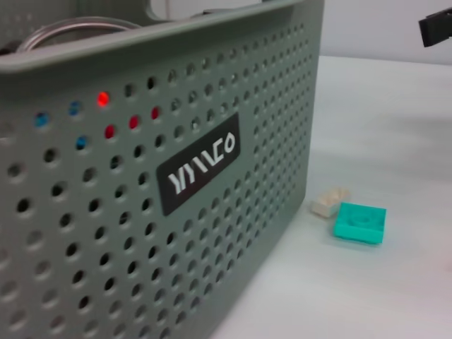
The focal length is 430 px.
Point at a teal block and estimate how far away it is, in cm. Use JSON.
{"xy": [359, 222], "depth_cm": 30.2}
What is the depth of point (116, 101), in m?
0.130
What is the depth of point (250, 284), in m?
0.265
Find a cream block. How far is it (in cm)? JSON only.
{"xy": [330, 203], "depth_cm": 32.8}
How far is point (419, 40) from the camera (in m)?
0.778
